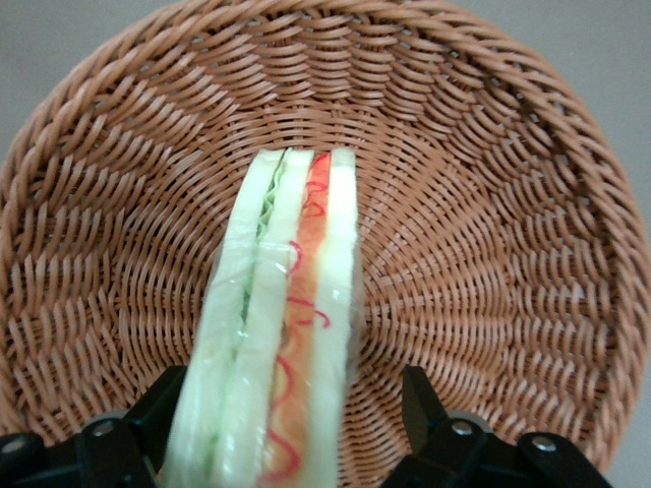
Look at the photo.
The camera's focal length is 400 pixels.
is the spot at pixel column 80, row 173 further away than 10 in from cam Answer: No.
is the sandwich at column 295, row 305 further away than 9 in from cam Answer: No.
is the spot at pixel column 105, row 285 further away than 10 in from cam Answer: No.
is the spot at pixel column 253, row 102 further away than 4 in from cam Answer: Yes.
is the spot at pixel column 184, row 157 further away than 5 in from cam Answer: Yes.
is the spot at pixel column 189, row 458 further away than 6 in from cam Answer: No.
